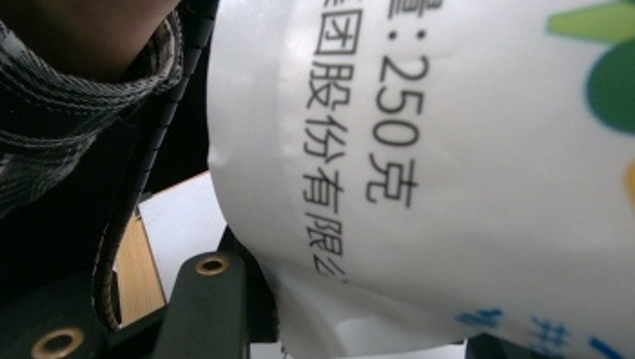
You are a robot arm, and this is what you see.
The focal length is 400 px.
Prompt: The point at <158, 303> is how far from the camera?
Response: 10.9 in.

Prompt: In this picture, how far from the camera is the point at <381, 245>?
Response: 2.4 in.

Prompt: delta depth the point at <166, 222> vs the loose printed label at <467, 169>?
Response: 12.0 in.

Prompt: need distance the loose printed label at <467, 169> to the point at <158, 303>
Response: 10.9 in.

Prompt: I'm checking: the point at <305, 145> further than 4.6 in from the camera?
Response: No.

Prompt: Measure the point at <242, 205> to the point at <381, 245>, straight line.
Response: 1.2 in.

Prompt: please estimate depth for the point at <265, 169>
Response: 2.7 in.

